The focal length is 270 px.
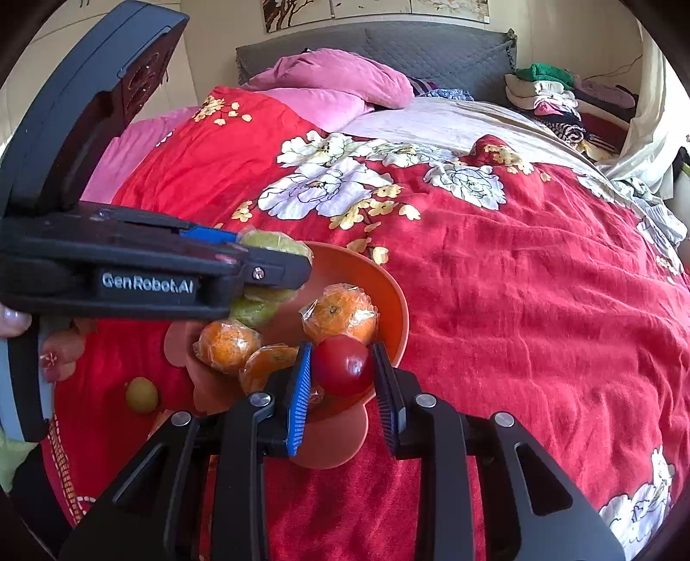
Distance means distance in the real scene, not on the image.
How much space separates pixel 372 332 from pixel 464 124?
767mm

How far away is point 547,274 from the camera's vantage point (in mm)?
165

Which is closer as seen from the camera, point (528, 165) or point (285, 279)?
point (285, 279)

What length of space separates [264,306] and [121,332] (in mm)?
155

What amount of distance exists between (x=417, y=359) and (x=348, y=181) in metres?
0.230

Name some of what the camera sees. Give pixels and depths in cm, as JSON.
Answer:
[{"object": "small yellow fruit", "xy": [141, 394], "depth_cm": 12.8}, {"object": "bedspread", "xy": [518, 281], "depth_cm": 16.6}, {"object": "red tomato", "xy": [343, 367], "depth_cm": 10.5}]

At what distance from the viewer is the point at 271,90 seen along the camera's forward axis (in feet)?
1.471

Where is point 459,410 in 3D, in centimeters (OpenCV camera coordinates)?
(5.8, 6.2, 11.1)

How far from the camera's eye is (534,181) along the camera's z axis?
0.876 ft

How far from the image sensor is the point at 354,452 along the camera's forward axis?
100 mm

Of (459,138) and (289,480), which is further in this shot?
(459,138)

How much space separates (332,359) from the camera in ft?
0.352

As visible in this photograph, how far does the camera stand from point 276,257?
118 millimetres

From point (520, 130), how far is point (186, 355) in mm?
964

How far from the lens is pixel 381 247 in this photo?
0.201 m

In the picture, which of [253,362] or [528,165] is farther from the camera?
[528,165]

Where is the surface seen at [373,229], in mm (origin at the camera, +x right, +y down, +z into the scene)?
(26, -45, 215)

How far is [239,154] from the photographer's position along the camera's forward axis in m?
0.350
